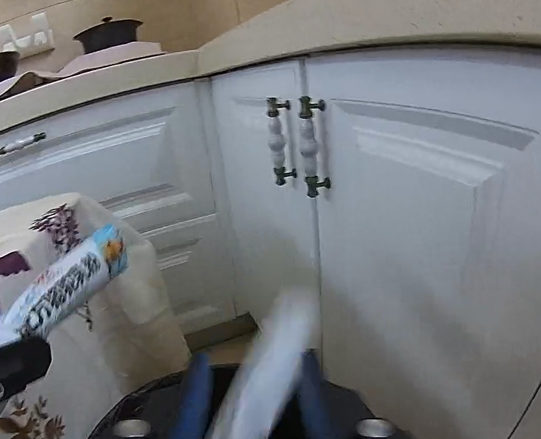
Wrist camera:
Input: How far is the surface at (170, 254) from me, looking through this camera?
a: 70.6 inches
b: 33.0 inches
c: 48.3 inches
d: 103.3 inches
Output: b
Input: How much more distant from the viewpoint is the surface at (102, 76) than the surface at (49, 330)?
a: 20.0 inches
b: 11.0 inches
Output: a
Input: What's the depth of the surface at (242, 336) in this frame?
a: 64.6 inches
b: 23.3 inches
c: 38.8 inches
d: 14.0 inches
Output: c
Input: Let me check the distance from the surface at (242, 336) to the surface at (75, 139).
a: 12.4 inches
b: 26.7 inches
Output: b
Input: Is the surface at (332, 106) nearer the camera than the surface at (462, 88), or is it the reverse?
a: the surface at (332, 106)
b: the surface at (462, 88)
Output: b
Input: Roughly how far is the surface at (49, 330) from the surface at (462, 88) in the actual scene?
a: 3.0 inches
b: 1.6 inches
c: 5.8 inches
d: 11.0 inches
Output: d
